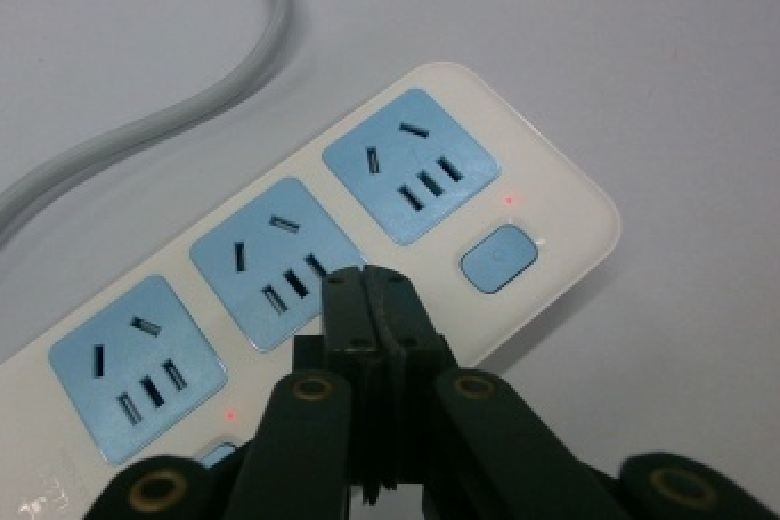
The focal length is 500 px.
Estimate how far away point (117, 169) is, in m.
0.170
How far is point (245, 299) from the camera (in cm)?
12.0
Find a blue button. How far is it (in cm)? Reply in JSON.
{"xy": [500, 256], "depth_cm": 11.8}
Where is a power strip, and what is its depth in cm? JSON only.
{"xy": [429, 190], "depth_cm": 12.5}
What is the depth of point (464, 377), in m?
0.073
